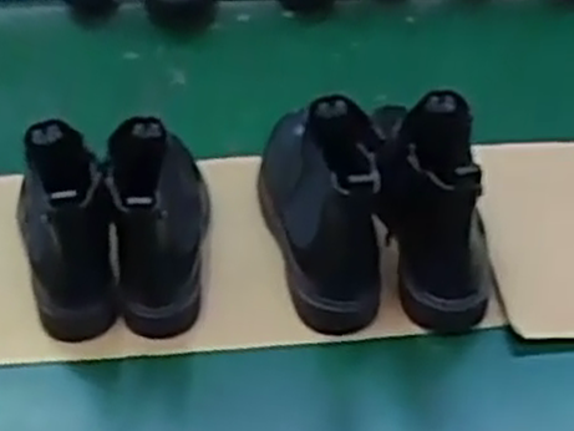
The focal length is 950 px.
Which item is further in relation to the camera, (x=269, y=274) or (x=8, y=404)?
(x=269, y=274)

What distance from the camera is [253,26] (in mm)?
1209

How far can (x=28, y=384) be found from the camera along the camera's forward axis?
798 millimetres

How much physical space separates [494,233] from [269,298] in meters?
0.268

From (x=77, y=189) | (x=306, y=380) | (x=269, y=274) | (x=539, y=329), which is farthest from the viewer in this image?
(x=539, y=329)

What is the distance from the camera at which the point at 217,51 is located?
1177 mm

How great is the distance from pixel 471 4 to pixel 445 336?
0.554 meters

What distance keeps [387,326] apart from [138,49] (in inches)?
19.39

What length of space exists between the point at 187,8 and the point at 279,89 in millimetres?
153

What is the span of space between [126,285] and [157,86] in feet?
1.293

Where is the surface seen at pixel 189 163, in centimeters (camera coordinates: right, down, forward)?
(-9.9, -5.2, 96.0)

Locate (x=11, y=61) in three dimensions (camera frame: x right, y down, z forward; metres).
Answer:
(-0.350, -0.196, 1.182)

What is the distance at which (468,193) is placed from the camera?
740 millimetres

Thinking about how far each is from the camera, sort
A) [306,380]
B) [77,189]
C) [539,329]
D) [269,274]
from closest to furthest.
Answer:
[77,189] → [306,380] → [269,274] → [539,329]

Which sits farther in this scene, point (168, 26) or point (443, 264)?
point (168, 26)

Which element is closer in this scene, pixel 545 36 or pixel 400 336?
pixel 400 336

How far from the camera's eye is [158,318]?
0.829 meters

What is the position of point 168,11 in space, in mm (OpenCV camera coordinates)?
(-146, -250, 1163)

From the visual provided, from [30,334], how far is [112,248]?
0.381 feet

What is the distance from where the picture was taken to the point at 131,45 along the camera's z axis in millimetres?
1130

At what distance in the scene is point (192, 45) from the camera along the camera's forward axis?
116.9 centimetres

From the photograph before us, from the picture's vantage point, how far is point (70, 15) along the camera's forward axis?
121.8cm

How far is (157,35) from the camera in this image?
1.169 m
